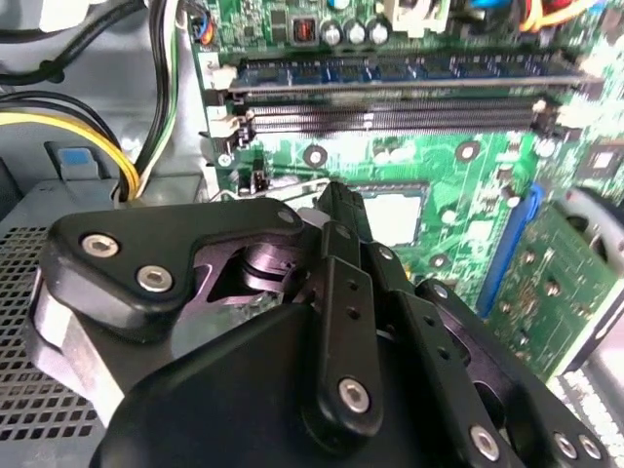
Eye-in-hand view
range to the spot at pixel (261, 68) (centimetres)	14.5
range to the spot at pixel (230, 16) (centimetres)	14.7
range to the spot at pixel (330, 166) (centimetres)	19.1
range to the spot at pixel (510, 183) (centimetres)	20.1
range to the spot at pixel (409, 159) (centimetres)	19.0
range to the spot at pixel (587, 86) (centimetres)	15.1
